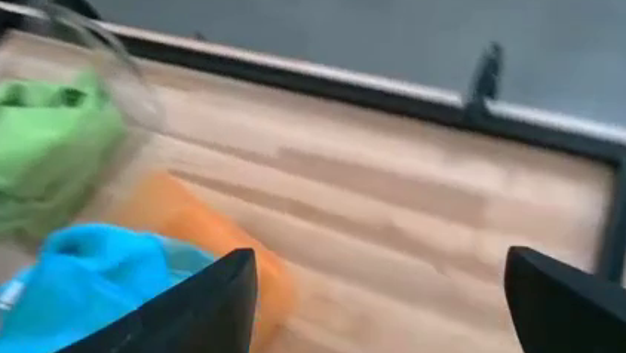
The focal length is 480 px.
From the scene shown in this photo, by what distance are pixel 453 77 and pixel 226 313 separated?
1.608 metres

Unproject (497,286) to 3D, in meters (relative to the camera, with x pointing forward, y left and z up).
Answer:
(0.410, -0.162, -0.097)

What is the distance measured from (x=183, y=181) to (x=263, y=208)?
0.106 metres

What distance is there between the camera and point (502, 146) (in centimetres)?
47.3

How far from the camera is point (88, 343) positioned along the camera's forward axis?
0.065 m

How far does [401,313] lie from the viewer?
0.420 meters

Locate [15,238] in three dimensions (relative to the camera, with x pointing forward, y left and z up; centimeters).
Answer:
(56.9, 34.2, -7.1)

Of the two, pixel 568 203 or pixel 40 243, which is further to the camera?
pixel 40 243

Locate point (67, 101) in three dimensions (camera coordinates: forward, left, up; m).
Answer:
(0.597, 0.295, 0.090)

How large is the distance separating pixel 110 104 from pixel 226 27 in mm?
1451

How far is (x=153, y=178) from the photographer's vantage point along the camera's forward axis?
1.834 feet

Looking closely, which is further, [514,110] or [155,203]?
[155,203]

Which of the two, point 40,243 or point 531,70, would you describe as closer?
point 40,243

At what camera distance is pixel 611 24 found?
151.9 cm

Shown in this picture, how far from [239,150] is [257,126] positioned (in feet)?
0.114

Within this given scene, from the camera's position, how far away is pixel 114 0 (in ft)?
7.360

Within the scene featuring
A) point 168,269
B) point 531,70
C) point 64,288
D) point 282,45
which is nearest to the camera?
point 64,288

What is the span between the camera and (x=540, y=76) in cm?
149.4

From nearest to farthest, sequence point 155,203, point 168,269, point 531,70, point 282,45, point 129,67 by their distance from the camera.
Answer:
point 168,269 < point 155,203 < point 129,67 < point 531,70 < point 282,45

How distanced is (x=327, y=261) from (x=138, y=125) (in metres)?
0.308

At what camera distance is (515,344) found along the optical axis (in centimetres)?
38.5

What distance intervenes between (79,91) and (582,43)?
150.9cm

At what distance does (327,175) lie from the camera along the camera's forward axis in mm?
507
